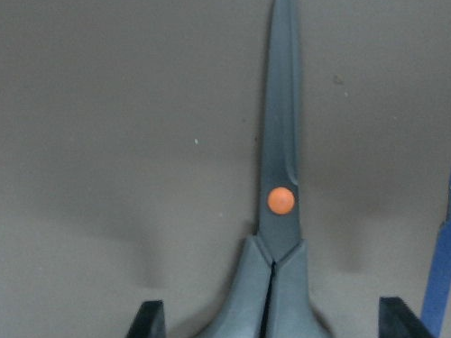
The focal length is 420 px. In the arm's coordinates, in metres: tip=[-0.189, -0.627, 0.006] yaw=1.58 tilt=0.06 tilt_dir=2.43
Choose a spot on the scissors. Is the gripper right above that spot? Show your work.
Scissors: at (280, 201)
Spot straight below the gripper: (269, 311)
Gap right in the picture ≈ 0.004 m
Gap up in the picture ≈ 0.044 m
Picture right, in the arm's axes = (cos(yaw), sin(yaw)) = (cos(1.58), sin(1.58)) = (-0.009, 1.000)
Picture up, in the arm's axes = (-sin(yaw), cos(yaw)) = (-1.000, -0.009)
Move = gap right × picture right + gap up × picture up = 0.004 × (-0.009, 1.000) + 0.044 × (-1.000, -0.009) = (-0.044, 0.004) m
New position = tip + move = (-0.189, -0.627) + (-0.044, 0.004) = (-0.233, -0.623) m
Length of the move = √((-0.044)² + 0.004²) = 0.044 m
Lined up (within 0.02 m)? 0.044 ≥ 0.02, so no
